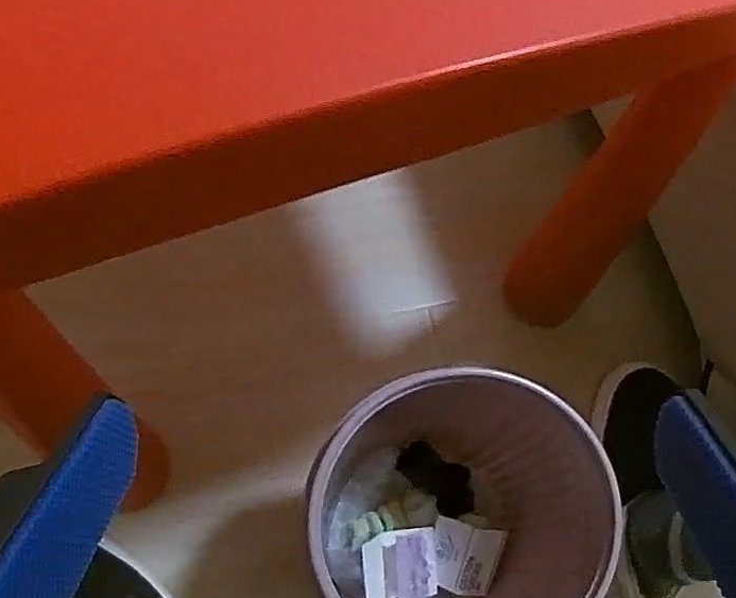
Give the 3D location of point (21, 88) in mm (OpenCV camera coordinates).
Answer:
(-105, -60, 169)

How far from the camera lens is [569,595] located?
0.413 meters

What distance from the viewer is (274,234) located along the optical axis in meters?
0.688

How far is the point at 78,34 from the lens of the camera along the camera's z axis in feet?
0.589

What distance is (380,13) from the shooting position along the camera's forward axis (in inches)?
7.83

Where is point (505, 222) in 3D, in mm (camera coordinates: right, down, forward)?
(156, -86, 733)

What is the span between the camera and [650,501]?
1.725ft

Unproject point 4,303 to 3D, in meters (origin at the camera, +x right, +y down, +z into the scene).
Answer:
(-0.158, 0.006, 0.254)

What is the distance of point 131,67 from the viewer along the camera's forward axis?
0.580ft

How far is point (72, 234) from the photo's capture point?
178mm

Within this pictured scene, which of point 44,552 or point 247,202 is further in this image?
point 247,202

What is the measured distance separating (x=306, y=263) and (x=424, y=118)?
481 millimetres

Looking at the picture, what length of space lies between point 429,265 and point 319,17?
513mm

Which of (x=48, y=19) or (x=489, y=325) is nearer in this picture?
(x=48, y=19)

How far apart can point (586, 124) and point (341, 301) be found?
0.417m

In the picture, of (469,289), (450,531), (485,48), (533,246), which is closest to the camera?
(485,48)

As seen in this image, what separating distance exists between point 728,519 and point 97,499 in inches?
3.88

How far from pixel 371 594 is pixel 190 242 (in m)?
0.393

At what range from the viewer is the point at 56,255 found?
18.4 centimetres

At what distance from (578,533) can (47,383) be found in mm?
373

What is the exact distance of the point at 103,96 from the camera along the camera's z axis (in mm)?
172

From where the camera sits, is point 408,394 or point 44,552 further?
point 408,394

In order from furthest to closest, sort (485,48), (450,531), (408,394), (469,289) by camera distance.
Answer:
(469,289)
(450,531)
(408,394)
(485,48)
